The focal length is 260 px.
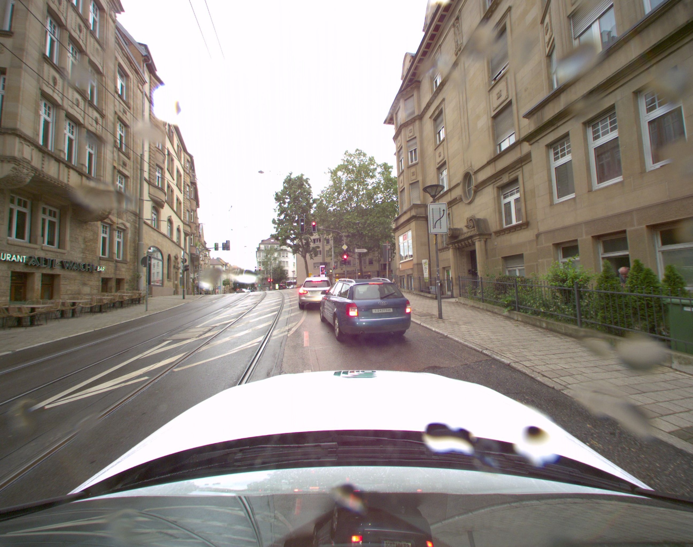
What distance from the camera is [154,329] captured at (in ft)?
28.0

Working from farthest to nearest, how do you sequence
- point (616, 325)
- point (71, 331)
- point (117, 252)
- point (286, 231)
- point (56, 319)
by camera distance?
point (286, 231) → point (117, 252) → point (56, 319) → point (71, 331) → point (616, 325)

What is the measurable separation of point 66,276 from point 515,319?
18714 mm

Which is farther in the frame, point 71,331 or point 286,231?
point 286,231

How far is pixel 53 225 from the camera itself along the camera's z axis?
1210 cm

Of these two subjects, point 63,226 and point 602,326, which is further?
point 63,226

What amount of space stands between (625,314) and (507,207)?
8.16m

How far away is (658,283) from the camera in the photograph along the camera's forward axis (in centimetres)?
500

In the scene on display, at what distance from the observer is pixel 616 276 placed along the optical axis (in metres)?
5.16

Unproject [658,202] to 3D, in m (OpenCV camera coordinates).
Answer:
(6.75, -1.52, 5.70)

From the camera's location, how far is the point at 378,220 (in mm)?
41613

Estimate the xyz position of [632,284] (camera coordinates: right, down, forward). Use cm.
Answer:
(530, 23, 488)

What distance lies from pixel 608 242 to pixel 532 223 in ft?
10.1

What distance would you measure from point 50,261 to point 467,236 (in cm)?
1882

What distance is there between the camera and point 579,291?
6.14m

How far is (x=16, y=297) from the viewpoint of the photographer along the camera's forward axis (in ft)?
33.1

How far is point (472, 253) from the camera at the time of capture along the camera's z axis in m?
14.2

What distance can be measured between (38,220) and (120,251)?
6.46 meters

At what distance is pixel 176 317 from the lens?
11.3 meters

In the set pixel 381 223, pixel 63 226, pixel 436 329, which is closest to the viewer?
pixel 436 329

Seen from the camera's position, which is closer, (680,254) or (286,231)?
(680,254)

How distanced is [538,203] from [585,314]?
14.4 feet

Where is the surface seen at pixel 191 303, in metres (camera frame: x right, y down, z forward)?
(-11.25, 2.19, 18.22)
